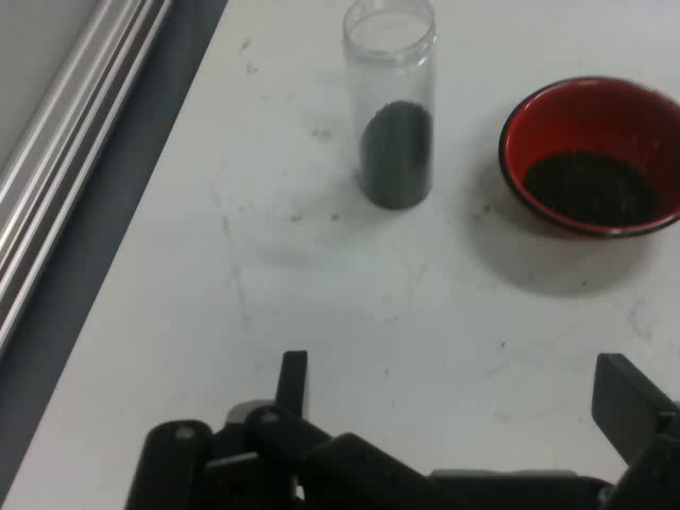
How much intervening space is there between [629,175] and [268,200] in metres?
0.313

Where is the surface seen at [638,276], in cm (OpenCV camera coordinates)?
(23.5, 1.8, 51.2)

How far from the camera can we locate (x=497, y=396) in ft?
1.567

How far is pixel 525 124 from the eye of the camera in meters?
0.537

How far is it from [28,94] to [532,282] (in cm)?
56.0

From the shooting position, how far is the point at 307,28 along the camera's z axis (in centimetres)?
70.0

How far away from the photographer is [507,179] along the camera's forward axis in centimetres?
50.2

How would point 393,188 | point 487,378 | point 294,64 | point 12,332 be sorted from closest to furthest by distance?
1. point 487,378
2. point 393,188
3. point 12,332
4. point 294,64

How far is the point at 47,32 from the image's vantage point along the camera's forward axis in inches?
28.62

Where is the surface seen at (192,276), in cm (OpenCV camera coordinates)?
(-12.9, 2.0, 56.1)

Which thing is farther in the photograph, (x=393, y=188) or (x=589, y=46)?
(x=589, y=46)

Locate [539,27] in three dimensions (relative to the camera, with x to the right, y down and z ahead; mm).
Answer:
(202, -231, 659)

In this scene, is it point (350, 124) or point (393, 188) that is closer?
point (393, 188)

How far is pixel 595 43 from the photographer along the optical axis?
639mm

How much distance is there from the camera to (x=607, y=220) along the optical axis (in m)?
0.527

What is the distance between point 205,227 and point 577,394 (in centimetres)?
34.1

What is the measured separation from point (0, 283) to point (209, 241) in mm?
198

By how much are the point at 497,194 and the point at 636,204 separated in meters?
0.111

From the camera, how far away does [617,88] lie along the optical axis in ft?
1.739

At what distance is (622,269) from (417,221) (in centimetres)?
16.9

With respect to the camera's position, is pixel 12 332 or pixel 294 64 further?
pixel 294 64

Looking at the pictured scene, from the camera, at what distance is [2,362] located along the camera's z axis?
628mm

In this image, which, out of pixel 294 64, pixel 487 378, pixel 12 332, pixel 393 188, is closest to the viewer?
pixel 487 378
